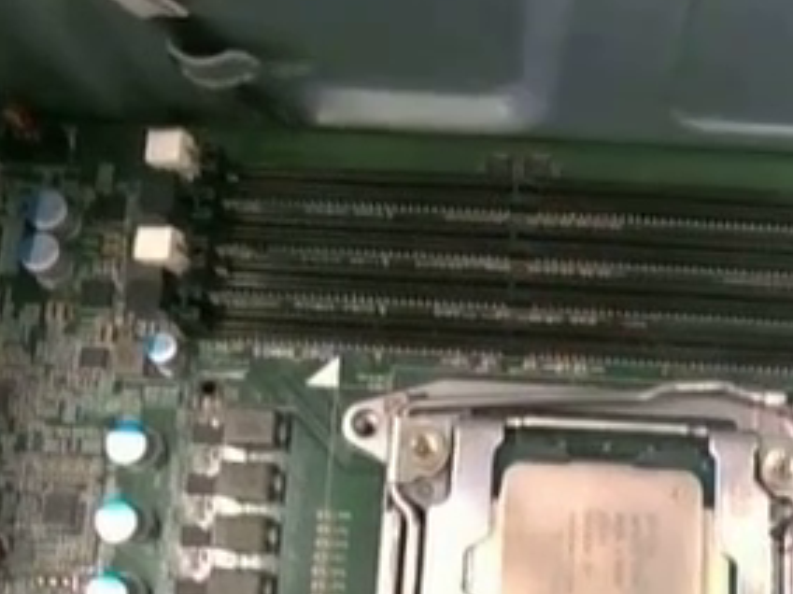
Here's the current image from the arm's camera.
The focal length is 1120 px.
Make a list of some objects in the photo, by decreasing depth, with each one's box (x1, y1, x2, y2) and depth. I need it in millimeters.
1. blue capacitor: [22, 188, 73, 233], 222 mm
2. blue capacitor: [143, 331, 179, 375], 216 mm

